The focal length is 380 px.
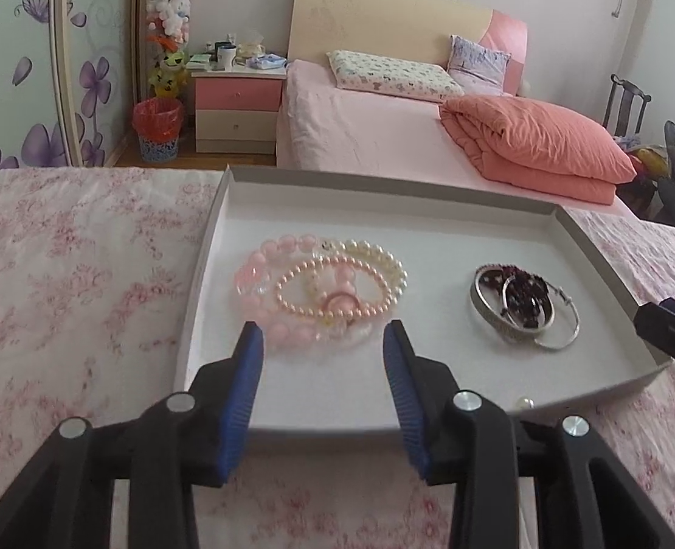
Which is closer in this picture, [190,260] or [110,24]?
[190,260]

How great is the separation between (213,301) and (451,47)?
86.20 inches

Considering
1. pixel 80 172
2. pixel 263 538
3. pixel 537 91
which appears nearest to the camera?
pixel 263 538

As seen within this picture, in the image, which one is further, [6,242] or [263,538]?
[6,242]

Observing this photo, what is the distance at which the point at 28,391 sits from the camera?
0.143 m

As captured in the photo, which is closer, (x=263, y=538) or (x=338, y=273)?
(x=263, y=538)

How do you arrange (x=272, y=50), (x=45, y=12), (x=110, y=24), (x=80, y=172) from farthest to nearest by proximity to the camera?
(x=272, y=50)
(x=110, y=24)
(x=45, y=12)
(x=80, y=172)

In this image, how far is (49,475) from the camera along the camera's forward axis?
0.166ft

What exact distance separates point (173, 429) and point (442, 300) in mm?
213

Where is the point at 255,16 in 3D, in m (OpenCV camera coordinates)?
(-0.436, -1.377, 1.622)

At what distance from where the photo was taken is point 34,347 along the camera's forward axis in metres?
0.162

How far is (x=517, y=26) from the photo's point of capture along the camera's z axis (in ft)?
5.775

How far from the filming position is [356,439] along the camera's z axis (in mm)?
147

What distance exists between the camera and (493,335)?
0.771 ft

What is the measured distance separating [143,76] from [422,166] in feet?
5.474

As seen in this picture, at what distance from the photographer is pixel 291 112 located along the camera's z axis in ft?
4.555

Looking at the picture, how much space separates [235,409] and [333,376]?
0.120 meters

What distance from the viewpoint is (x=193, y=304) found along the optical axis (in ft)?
0.583

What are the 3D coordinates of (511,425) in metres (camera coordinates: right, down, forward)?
(0.037, 0.033, 0.070)

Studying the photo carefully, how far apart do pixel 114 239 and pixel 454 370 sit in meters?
0.250

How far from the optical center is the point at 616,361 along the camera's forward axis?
0.752 feet

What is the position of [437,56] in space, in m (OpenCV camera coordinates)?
(0.597, -1.249, 1.848)

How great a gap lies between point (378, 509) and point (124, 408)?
0.429 ft
